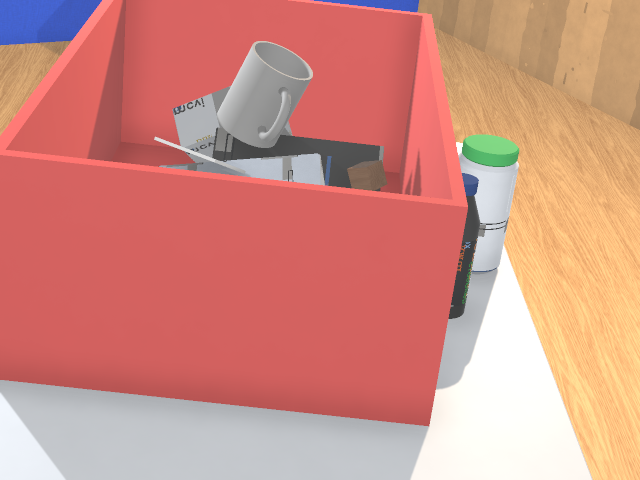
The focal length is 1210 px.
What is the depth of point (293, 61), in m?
1.40
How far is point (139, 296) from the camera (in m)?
1.05
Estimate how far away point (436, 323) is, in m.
1.05
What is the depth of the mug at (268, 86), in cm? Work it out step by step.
Actual size ≈ 12.2 cm
Endpoints: (240, 140), (288, 50)
Apparent size = sqrt((288 - 240)^2 + (140 - 50)^2) = 102 px
Depth = focal length * actual size / apparent size = 1210 * 12.2 / 102 = 144.7 cm
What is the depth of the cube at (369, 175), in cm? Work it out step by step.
Actual size ≈ 4.0 cm
Endpoints: (350, 180), (384, 172)
Apparent size = sqrt((384 - 350)^2 + (180 - 172)^2) = 35 px
Depth = focal length * actual size / apparent size = 1210 * 4.0 / 35 = 138.3 cm
